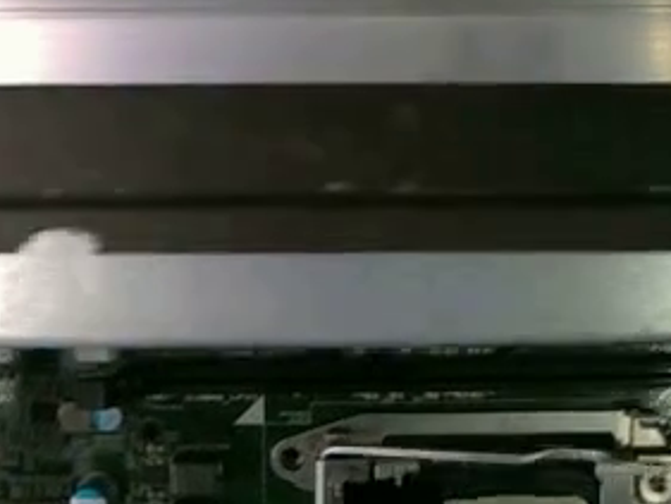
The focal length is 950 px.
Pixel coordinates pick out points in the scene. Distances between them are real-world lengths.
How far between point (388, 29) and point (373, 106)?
187 mm

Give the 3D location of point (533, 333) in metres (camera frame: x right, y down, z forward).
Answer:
(0.014, 0.006, 0.069)

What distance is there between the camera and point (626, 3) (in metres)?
0.25

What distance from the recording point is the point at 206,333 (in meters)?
0.07

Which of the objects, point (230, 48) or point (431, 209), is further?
point (230, 48)

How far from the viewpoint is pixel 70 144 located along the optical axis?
6.7cm

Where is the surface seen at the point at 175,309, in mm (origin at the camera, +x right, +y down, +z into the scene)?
(-11, 4, 68)

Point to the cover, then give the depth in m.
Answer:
(488, 459), 0.217 m

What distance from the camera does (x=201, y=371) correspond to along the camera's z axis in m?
0.22

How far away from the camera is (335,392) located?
21.9 centimetres

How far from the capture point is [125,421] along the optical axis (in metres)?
0.22

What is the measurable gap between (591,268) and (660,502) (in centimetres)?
16.8

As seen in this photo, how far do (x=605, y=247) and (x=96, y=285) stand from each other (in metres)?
0.04

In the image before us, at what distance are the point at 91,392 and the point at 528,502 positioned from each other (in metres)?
0.10

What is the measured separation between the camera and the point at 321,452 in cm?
21.9

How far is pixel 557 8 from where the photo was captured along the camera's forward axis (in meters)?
0.25

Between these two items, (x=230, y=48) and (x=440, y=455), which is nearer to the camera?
(x=440, y=455)

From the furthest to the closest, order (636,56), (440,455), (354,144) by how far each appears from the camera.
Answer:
(636,56) → (440,455) → (354,144)
